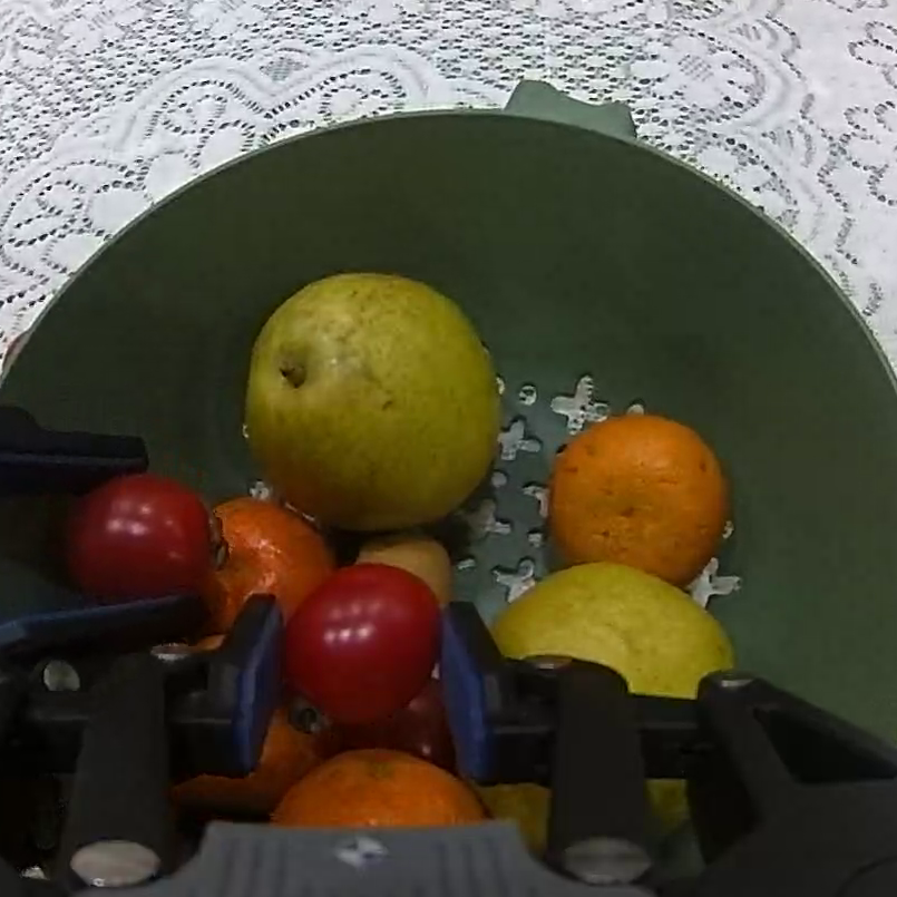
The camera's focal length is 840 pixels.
Query: open gripper how much for the red fruit near 360,647 (cm)?
Result: ~3.0 cm
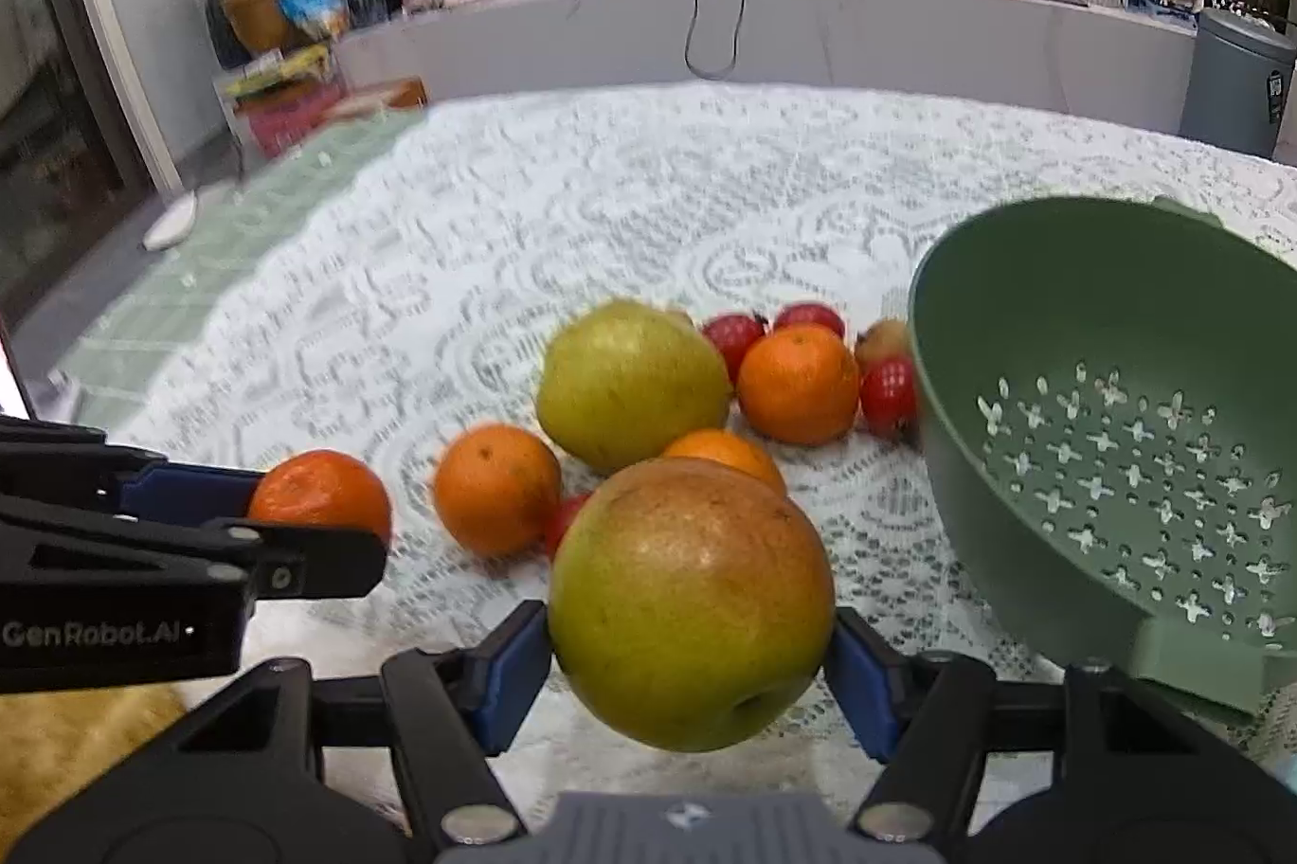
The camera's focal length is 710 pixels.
Query: open gripper how much for the yellow fruit near 692,602 (cm)?
Result: ~5.1 cm
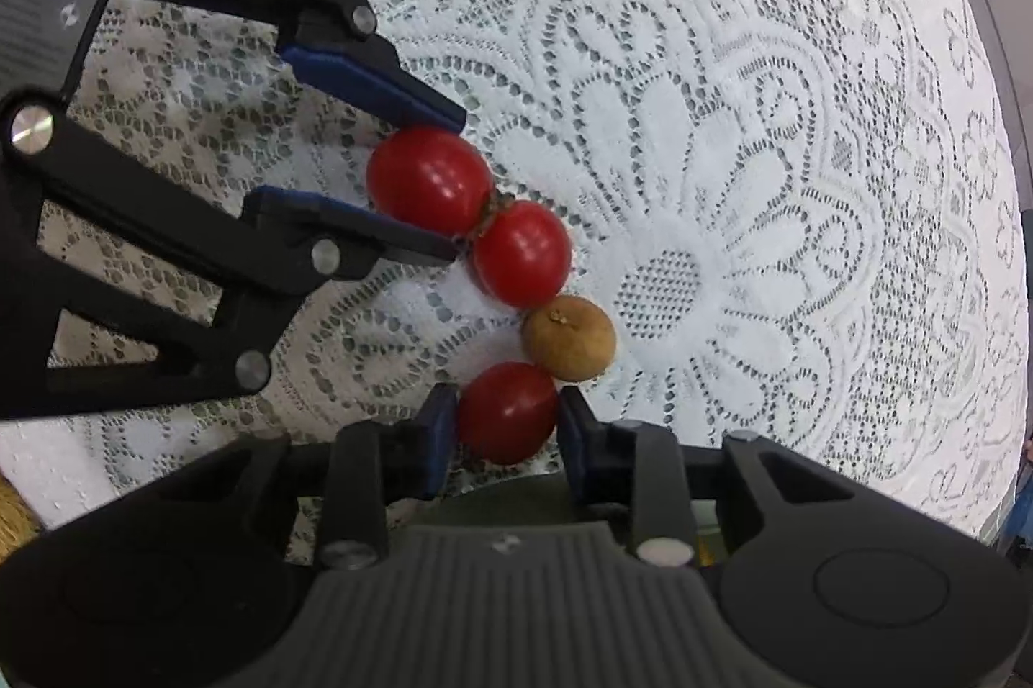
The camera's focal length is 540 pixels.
Query: open gripper how much for the small tan round fruit near 570,337 (cm)?
Result: ~2.8 cm
